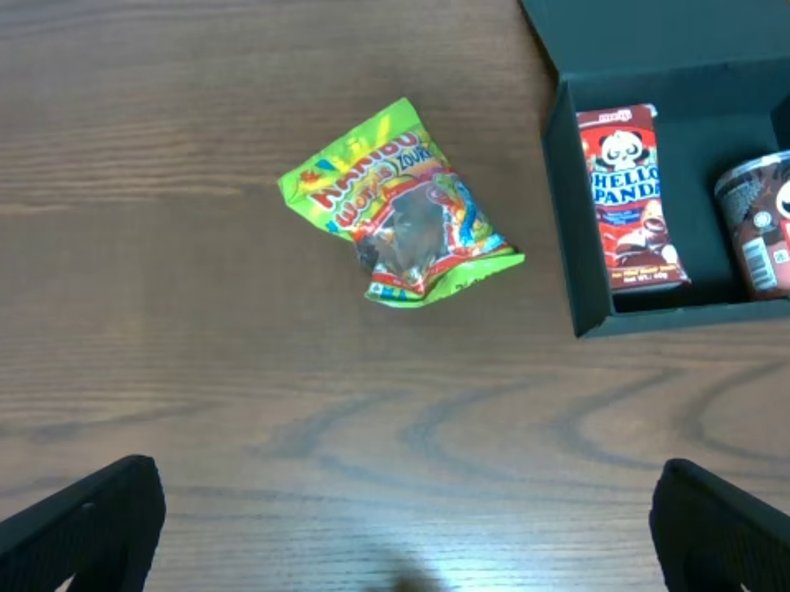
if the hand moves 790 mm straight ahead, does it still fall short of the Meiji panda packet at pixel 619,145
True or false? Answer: False
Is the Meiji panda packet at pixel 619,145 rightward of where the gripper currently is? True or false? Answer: True
